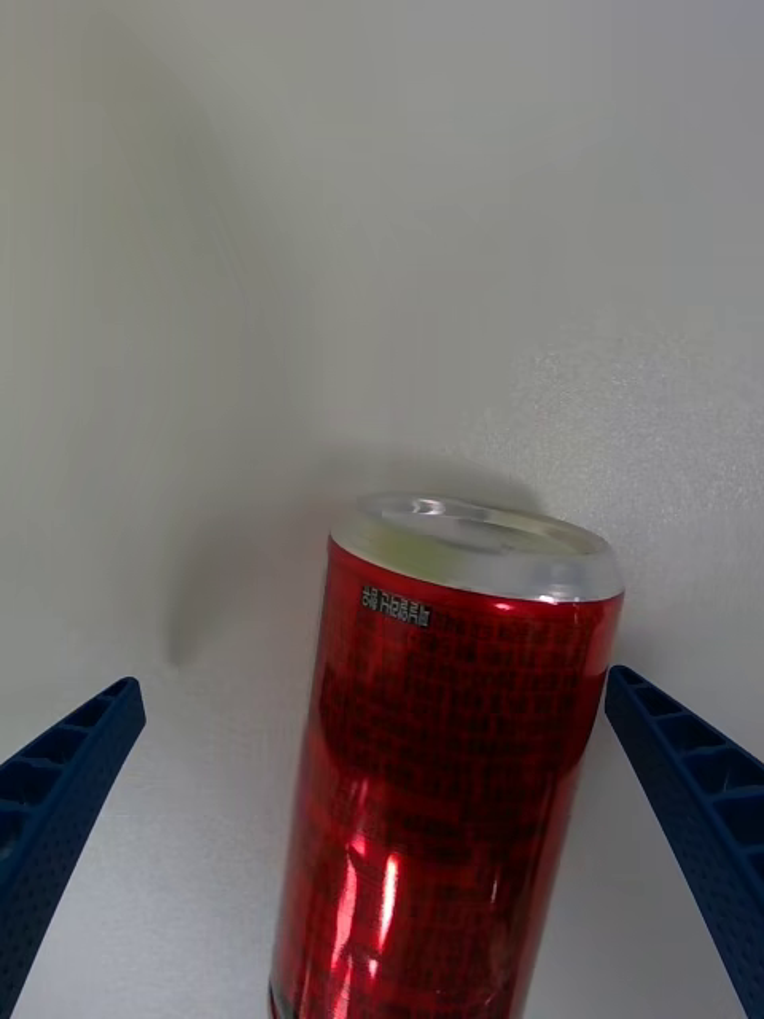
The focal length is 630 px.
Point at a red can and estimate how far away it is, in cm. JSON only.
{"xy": [448, 766], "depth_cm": 9.5}
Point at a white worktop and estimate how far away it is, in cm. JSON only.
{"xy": [479, 238], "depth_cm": 12.8}
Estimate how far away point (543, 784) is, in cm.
9.9
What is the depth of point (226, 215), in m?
0.13
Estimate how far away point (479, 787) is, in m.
0.10
